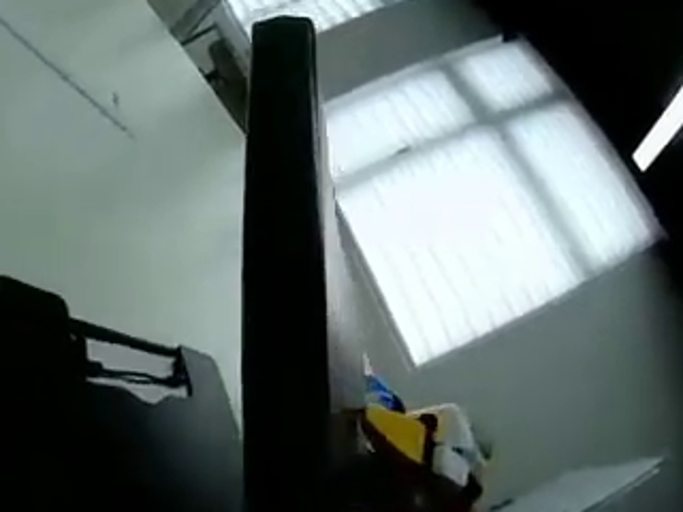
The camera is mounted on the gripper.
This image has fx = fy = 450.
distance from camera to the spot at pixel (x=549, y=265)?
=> 2.28 meters.
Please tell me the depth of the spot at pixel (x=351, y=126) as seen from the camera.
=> 2.72 meters.
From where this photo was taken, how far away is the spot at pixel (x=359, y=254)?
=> 2.49 meters.
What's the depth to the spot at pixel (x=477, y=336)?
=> 2.26 meters.
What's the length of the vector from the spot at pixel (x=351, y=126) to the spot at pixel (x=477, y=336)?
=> 1.44 meters.
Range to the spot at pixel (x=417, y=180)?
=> 2.54 meters.
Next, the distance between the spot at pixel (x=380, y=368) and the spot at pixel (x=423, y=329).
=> 0.30 meters.
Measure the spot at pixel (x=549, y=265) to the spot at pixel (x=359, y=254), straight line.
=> 1.06 meters.
